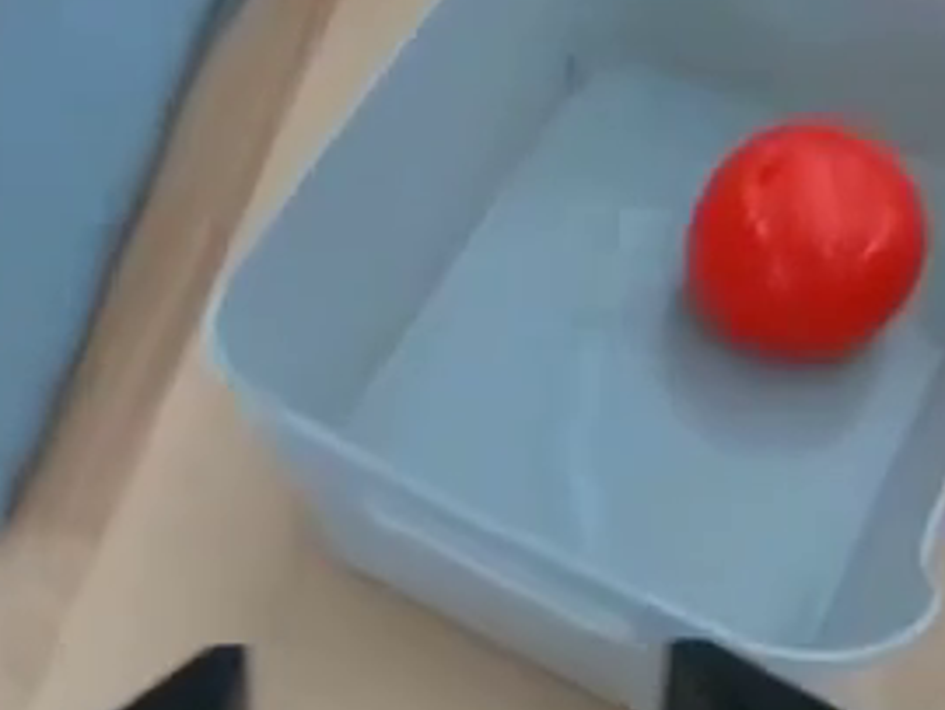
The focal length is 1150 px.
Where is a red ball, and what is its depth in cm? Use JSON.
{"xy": [810, 225], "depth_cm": 24.8}
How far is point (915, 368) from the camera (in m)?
0.263
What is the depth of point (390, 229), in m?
0.266
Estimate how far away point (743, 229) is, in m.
0.255
